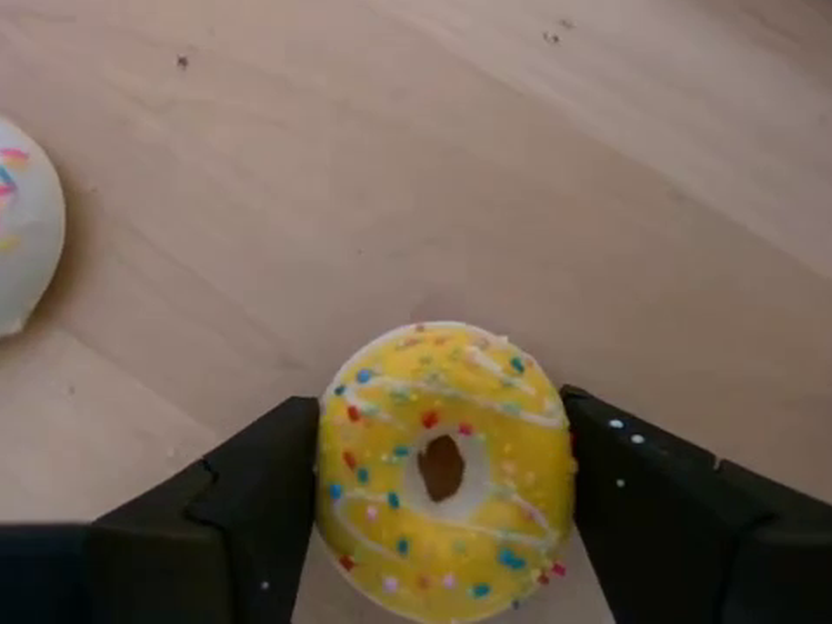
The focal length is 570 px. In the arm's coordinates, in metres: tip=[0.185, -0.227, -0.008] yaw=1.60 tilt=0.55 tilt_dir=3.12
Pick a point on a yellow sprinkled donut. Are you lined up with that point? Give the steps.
Yellow sprinkled donut: pixel (445, 468)
Going straight down, the gripper lands at: (440, 411)
Offset right in the image: about -0.001 m
Offset up in the image: about -0.010 m
Image right, in the arm's axes = (cos(yaw), sin(yaw)) = (cos(1.60), sin(1.60)) = (-0.029, 1.000)
Image up, in the arm's axes = (-sin(yaw), cos(yaw)) = (-1.000, -0.029)
Move = offset right * image right + offset up * image up = -0.001 * (-0.029, 1.000) + (-0.010) * (-1.000, -0.029) = (0.010, -0.001) m
Target = tip + move = (0.185, -0.227) + (0.010, -0.001) = (0.195, -0.228) m
Distance to move = sqrt(0.010^2 + (-0.001)^2) = 0.010 m
Lined up (within 0.02 m)? 0.010 < 0.02, so yes
